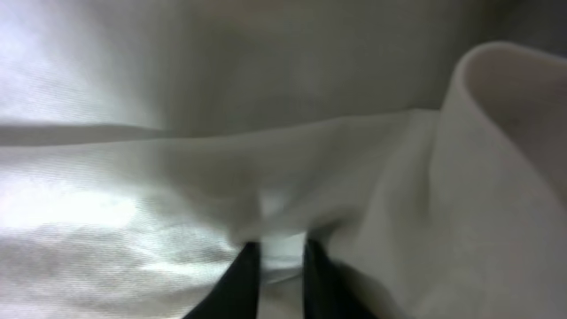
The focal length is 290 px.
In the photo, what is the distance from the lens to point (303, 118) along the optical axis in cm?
8.3

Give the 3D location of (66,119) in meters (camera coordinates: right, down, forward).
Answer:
(-0.060, -0.011, 0.079)

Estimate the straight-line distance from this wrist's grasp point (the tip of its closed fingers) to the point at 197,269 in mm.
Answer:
29

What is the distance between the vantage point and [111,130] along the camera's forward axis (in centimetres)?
8.2

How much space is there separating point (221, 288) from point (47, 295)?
8.0cm

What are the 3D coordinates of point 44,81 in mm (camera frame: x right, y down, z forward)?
(-61, -20, 74)

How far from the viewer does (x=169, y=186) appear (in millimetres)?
87

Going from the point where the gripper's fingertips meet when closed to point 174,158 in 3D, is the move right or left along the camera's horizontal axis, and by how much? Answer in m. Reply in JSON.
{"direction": "left", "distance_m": 0.031}

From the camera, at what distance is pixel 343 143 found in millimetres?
83

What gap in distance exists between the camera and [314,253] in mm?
82

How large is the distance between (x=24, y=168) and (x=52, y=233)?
2.4 cm

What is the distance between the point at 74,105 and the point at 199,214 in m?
0.05

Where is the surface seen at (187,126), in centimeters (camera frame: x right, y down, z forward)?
(-2.7, -0.9, 8.3)

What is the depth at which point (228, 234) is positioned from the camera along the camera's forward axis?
9.3 centimetres

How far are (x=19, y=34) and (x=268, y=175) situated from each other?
70 millimetres

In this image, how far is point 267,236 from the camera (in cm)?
9.4

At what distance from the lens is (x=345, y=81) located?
0.08 m

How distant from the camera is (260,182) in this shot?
87 millimetres

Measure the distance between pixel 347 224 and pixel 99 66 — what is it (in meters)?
0.08

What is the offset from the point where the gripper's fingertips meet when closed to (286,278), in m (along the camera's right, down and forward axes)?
(0.002, 0.007, 0.005)
